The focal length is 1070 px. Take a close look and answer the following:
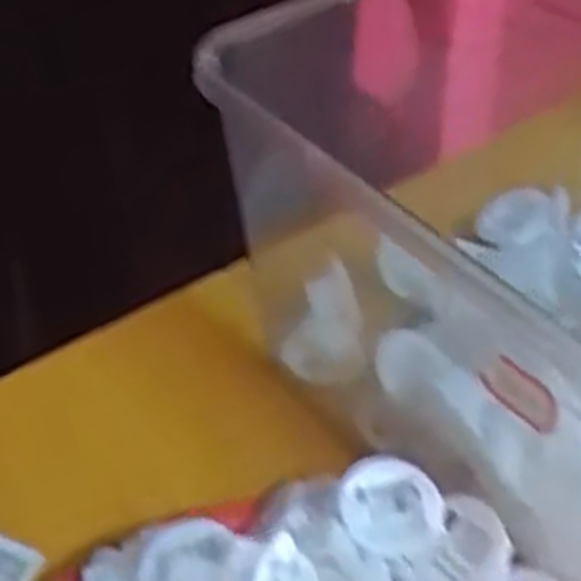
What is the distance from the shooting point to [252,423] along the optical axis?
0.45 meters

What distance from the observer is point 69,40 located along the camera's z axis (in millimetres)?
776

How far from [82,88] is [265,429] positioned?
18.01 inches

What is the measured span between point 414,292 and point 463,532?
150 mm

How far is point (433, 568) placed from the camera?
335mm

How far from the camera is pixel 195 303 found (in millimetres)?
468

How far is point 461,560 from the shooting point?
1.101 feet

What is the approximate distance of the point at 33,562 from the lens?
1.235ft

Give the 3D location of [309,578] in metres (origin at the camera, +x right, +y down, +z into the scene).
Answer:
(0.006, 0.086, 0.313)

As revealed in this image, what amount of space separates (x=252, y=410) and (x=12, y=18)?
411mm

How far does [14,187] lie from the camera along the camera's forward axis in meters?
0.88

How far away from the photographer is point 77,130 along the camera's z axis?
856mm

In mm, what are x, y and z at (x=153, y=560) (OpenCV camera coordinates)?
(-40, 79, 305)

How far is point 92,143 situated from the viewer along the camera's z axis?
867 mm

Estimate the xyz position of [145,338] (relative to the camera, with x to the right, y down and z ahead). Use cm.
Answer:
(-6.2, 2.1, 45.4)
